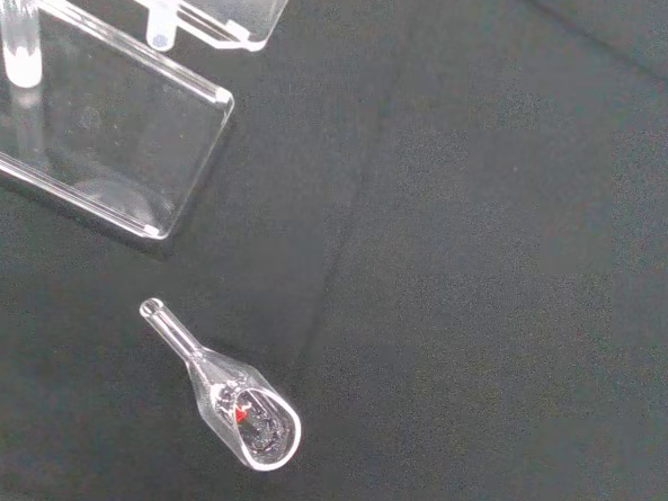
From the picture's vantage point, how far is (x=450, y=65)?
1.520 feet

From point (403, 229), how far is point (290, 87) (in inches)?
4.33

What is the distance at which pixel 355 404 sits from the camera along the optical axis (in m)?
0.38

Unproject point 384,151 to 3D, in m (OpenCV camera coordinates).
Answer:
(0.032, -0.062, 0.429)

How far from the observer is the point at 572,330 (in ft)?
1.48

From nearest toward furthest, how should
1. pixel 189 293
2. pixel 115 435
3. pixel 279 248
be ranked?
pixel 115 435
pixel 189 293
pixel 279 248

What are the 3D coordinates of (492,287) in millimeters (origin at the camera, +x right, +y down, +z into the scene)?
(100, 24, 436)

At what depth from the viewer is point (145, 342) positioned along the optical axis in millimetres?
350

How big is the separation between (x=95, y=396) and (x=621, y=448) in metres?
0.32

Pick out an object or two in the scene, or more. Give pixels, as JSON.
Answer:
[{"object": "small glass scoop", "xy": [235, 399]}]

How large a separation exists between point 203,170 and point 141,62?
6.8 cm

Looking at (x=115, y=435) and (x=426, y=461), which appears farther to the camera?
(x=426, y=461)

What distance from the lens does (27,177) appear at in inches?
13.65

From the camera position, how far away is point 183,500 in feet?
1.11

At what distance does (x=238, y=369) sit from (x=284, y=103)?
163 millimetres

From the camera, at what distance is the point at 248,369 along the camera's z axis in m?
0.35

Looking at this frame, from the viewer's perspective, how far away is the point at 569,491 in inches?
16.64

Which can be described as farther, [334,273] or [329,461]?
[334,273]
